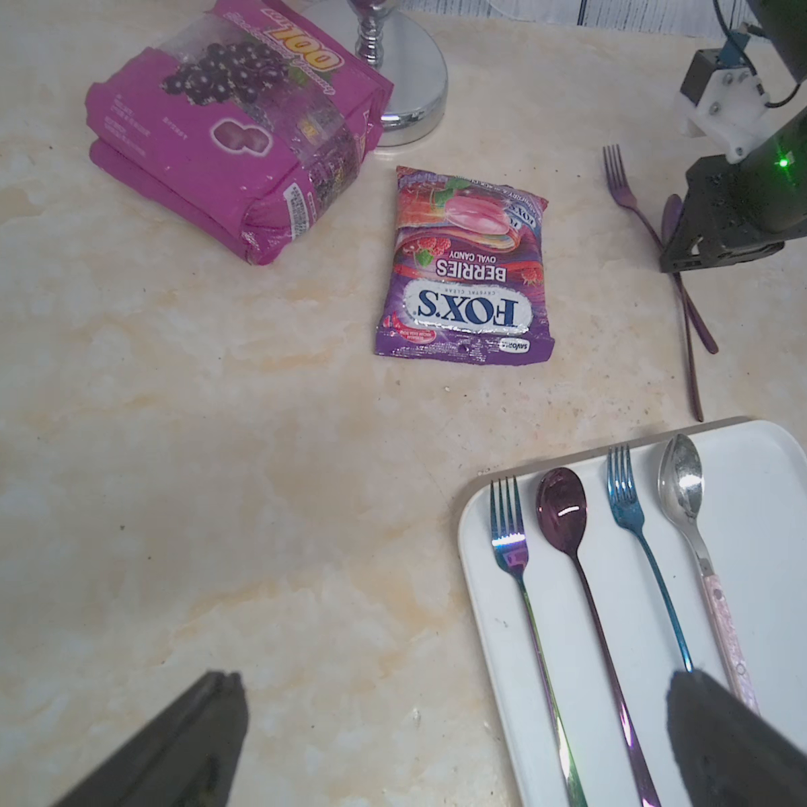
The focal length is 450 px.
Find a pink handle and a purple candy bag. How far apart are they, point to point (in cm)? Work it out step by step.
Pink handle: at (715, 598), depth ≈ 31.3 cm
Purple candy bag: at (468, 295), depth ≈ 32.4 cm
Gap across the image ≈ 26.1 cm
Depth gap = 32.4 − 31.3 = 1.1 cm
Total distance = √(gap across the image² + depth gap²) = √(26.1² + 1.1²) = 26.1 cm
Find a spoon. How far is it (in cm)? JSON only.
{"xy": [562, 500], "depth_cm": 29.7}
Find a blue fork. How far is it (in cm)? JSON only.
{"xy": [621, 483], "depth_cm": 32.7}
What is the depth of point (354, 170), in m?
0.325
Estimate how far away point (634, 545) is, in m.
0.321
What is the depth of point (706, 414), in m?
0.373
